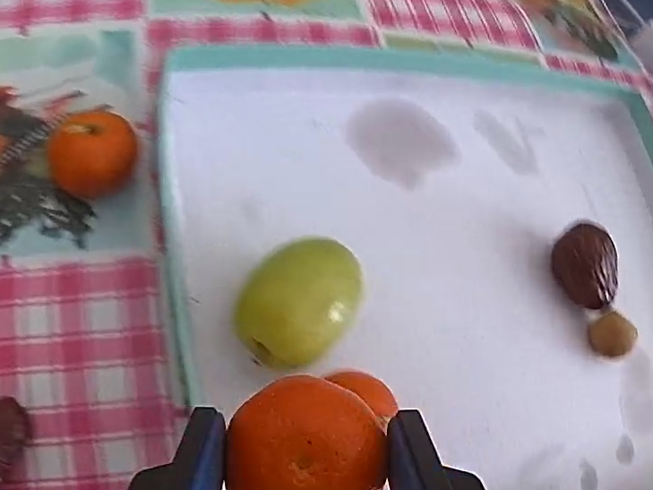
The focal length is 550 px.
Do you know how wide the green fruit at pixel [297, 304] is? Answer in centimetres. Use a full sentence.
The real width of the green fruit at pixel [297, 304] is roughly 4.8 centimetres.

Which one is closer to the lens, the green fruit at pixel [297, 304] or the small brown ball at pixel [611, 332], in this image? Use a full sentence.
In the comparison between the green fruit at pixel [297, 304] and the small brown ball at pixel [611, 332], the closer to the camera is the green fruit.

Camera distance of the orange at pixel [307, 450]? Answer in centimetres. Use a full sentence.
Relative to the camera, the orange at pixel [307, 450] sits at a depth of 10.5 centimetres.

